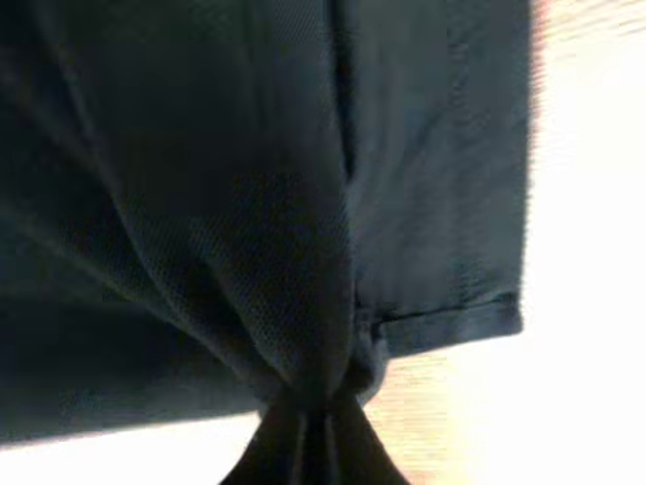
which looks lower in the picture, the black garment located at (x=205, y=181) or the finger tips The finger tips are lower in the picture.
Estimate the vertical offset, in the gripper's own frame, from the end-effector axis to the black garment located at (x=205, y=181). The gripper should go 3.5 centimetres up.
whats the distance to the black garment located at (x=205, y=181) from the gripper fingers 6.7 centimetres in a straight line.
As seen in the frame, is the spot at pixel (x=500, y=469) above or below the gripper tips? The spot at pixel (x=500, y=469) appears below the gripper tips in the frame.
